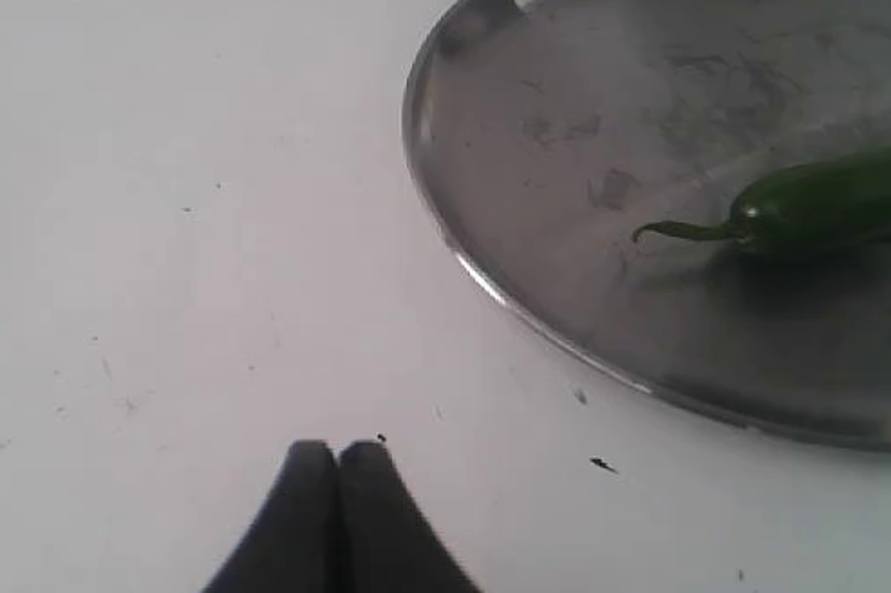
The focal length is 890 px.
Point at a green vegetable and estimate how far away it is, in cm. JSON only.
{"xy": [817, 208], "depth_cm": 26.3}
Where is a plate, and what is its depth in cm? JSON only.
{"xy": [631, 73], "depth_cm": 34.5}
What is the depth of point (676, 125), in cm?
32.3
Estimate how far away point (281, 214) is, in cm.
30.7
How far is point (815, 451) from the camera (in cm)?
23.3
